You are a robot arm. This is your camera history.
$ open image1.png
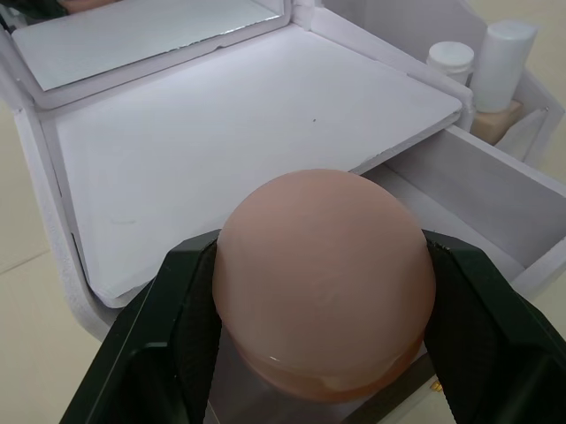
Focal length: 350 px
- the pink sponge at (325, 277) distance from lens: 3.1 inches
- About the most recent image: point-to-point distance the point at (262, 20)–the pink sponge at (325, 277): 7.5 inches
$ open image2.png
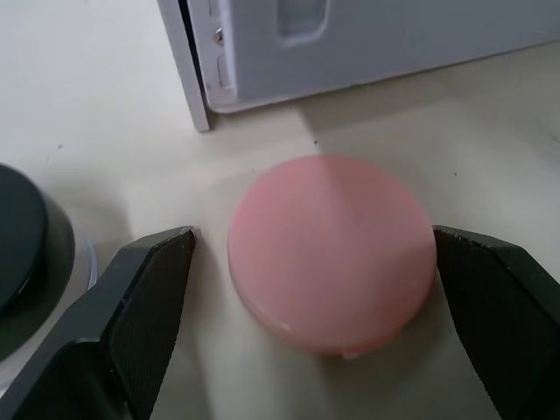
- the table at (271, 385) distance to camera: 3.4 inches
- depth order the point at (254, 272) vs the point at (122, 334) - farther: The point at (254, 272)
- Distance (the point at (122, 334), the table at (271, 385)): 1.7 inches
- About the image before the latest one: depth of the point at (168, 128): 6.7 inches
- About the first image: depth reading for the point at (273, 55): 8.1 inches
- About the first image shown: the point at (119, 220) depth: 5.1 inches
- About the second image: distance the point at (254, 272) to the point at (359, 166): 1.6 inches
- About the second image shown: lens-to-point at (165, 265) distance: 3.0 inches
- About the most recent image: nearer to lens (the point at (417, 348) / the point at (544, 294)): The point at (544, 294)
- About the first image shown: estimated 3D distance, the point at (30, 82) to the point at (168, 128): 3.1 inches
